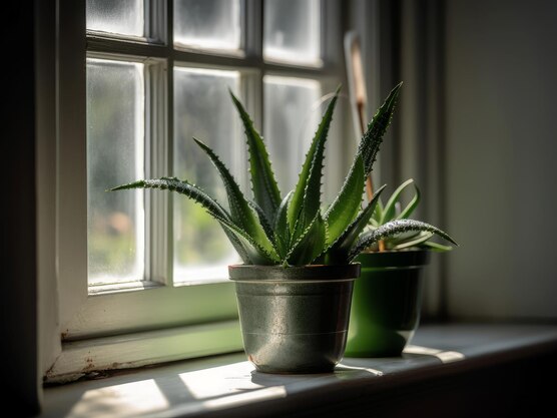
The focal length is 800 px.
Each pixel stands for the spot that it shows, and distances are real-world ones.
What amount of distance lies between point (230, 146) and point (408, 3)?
0.49 metres

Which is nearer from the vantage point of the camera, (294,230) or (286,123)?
(294,230)

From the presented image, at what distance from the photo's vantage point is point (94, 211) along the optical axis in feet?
3.49

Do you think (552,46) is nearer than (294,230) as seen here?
No

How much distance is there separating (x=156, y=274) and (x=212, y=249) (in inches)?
4.6

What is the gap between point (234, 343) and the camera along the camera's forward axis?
3.84 feet

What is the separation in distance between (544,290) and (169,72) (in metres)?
0.78

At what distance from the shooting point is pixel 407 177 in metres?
1.48

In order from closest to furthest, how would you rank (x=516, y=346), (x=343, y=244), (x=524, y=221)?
(x=343, y=244), (x=516, y=346), (x=524, y=221)

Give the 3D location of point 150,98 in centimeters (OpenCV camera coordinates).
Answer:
(-18, -15, 112)

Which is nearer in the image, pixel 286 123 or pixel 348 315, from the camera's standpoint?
pixel 348 315

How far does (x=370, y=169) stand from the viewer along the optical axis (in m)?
1.03

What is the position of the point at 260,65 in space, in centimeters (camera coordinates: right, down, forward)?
(-3, -23, 126)

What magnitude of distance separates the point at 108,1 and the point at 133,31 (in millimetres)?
54

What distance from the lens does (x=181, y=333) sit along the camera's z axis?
110cm

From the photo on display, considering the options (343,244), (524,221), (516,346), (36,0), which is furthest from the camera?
(524,221)

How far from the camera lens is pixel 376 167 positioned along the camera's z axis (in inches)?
56.4

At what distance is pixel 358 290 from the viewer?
1.11 m

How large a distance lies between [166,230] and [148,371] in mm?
197

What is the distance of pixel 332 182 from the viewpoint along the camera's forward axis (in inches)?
55.2

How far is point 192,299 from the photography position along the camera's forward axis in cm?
115

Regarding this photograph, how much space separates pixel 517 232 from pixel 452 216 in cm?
13

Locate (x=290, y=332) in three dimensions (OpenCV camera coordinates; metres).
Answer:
(0.01, 0.15, 0.95)
